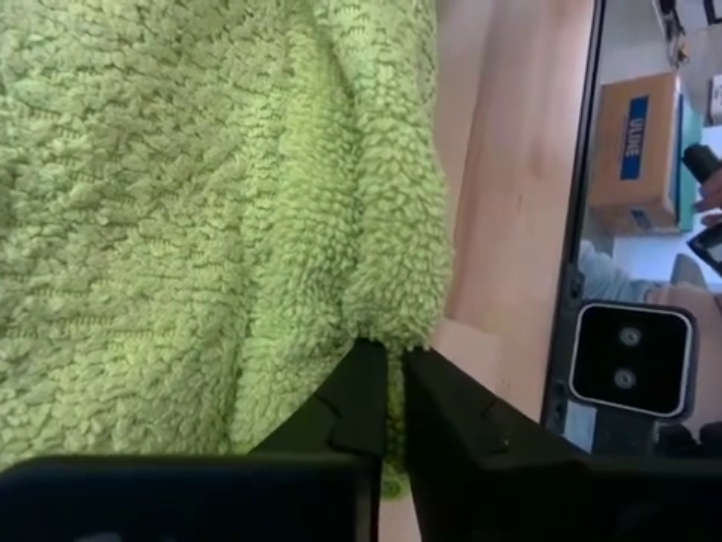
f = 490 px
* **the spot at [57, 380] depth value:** 82 mm
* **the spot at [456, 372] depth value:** 85 mm
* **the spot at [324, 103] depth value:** 113 mm
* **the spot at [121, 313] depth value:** 90 mm
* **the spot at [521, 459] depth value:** 57 mm
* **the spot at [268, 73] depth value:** 110 mm
